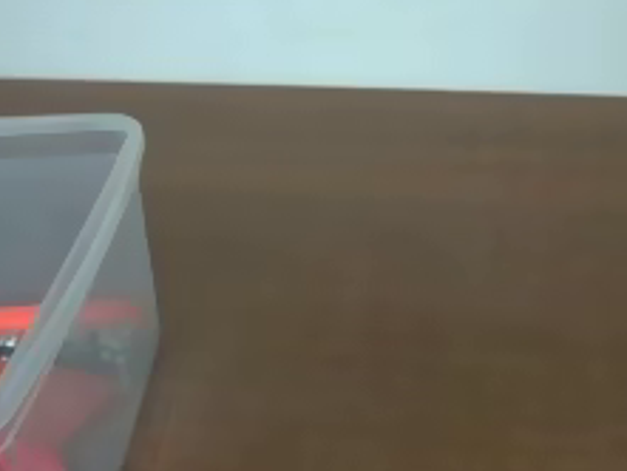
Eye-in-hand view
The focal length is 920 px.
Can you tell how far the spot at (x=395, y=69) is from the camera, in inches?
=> 24.9 in.
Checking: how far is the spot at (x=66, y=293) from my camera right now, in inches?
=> 10.9 in.
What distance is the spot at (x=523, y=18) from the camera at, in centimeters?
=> 59.0 cm.
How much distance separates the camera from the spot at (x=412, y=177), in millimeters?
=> 525 mm.
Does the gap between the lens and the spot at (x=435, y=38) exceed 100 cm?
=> No.
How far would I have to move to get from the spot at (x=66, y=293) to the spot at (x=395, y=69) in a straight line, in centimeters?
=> 40.1 cm.
